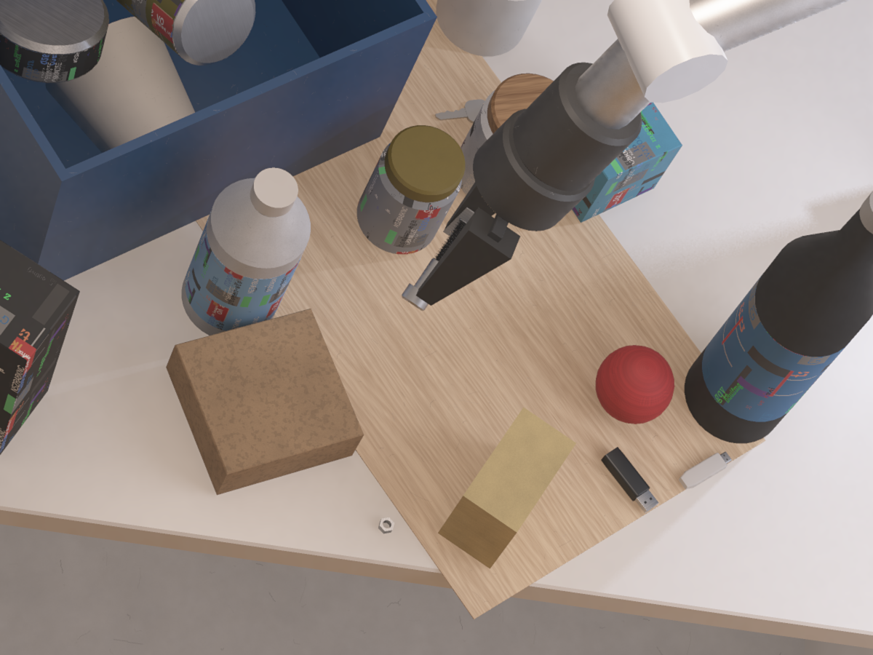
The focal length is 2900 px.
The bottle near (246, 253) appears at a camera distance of 194 centimeters.
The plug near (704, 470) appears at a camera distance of 209 centimeters.
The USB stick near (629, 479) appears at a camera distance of 206 centimeters.
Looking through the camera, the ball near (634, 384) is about 205 centimeters away.
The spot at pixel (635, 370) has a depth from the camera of 205 centimeters.
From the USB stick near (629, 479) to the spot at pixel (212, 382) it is 31 centimeters.
